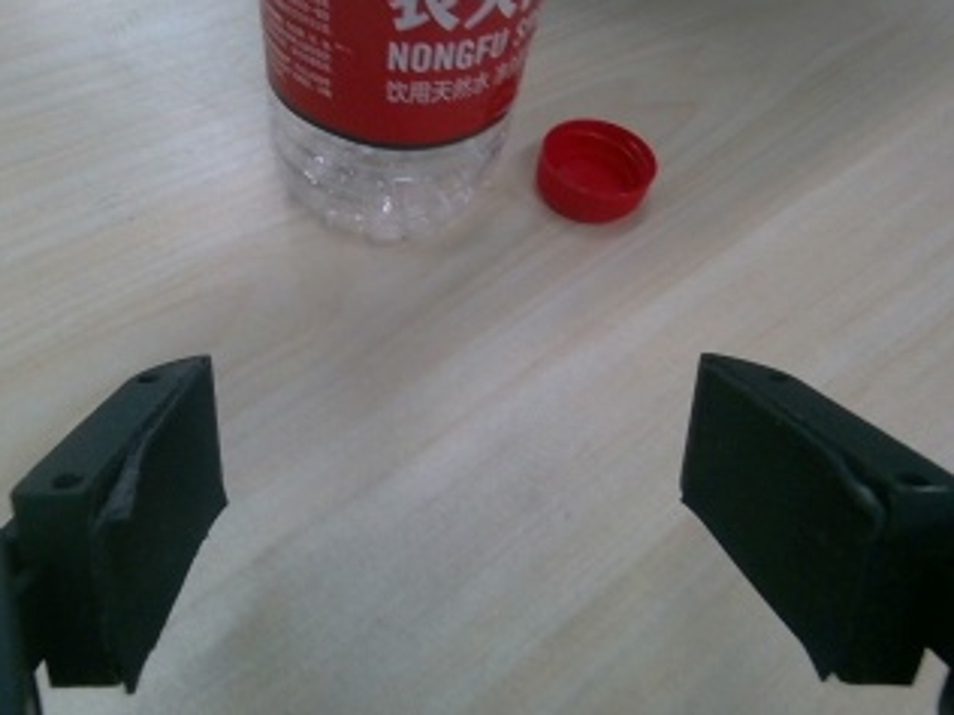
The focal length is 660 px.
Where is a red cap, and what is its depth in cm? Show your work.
Position in the image: (596, 167)
Edges: (542, 154), (645, 189)
Apparent size = √((645 - 542)² + (189 - 154)²) = 109 px
Real size ≈ 3.1 cm
Depth = focal length × real size / apparent size = 660 × 3.1 / 109 = 18.8 cm
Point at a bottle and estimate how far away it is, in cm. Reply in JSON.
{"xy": [390, 61], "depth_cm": 13.0}
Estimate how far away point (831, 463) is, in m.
0.070
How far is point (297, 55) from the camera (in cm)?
13.7
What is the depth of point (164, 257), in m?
0.170
